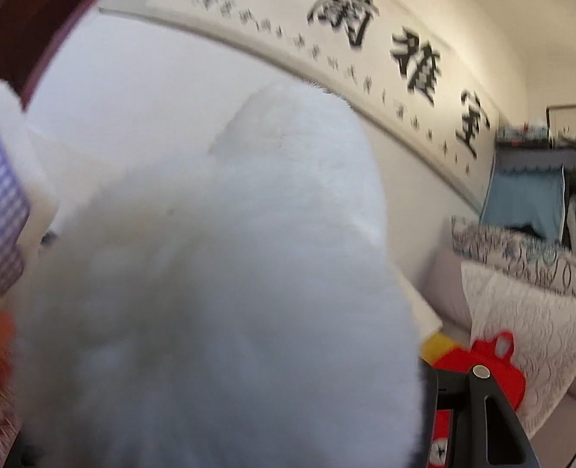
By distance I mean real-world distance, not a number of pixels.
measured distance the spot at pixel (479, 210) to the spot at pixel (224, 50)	1.68 metres
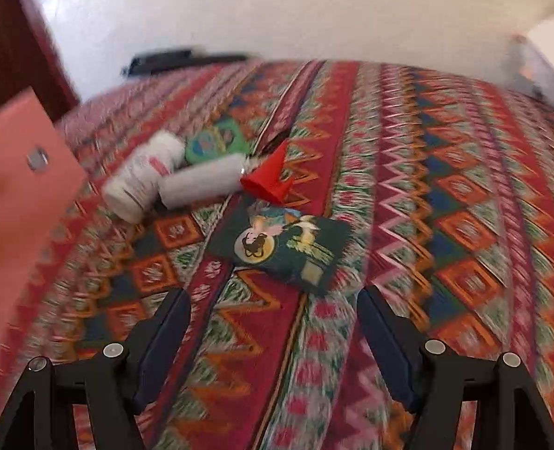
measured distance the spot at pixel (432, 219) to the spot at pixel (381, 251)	0.05 metres
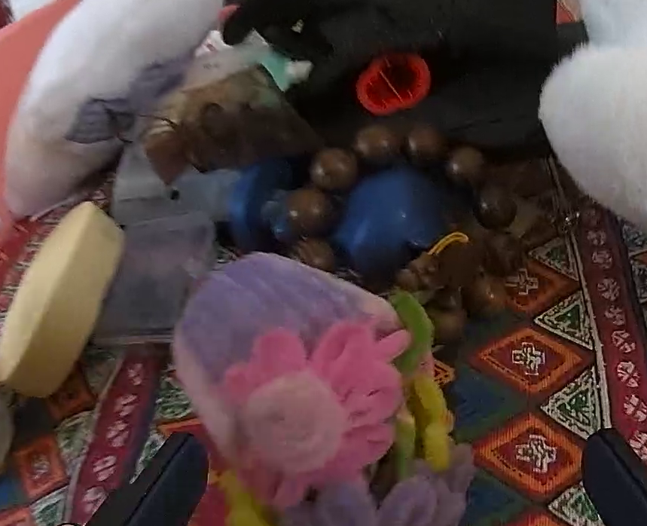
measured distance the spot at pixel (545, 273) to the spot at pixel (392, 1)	0.15 metres
